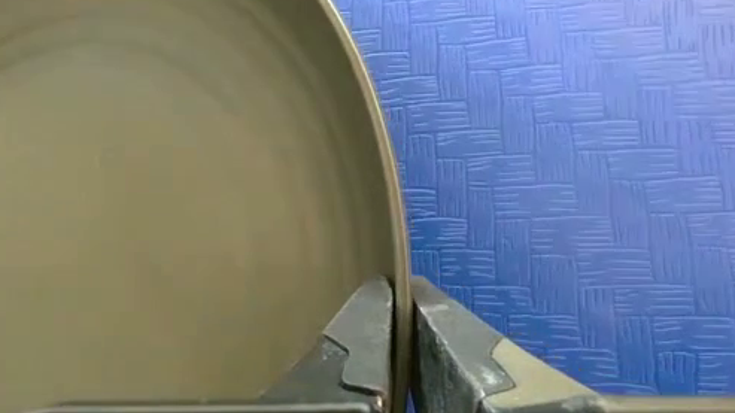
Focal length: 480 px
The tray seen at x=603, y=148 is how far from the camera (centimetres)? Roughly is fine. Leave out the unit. 13
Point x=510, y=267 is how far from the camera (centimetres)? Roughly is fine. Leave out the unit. 13
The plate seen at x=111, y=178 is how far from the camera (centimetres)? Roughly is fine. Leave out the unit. 13
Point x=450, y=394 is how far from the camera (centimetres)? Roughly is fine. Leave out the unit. 7
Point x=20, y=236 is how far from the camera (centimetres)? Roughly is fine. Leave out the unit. 14
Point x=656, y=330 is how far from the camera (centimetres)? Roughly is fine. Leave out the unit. 12
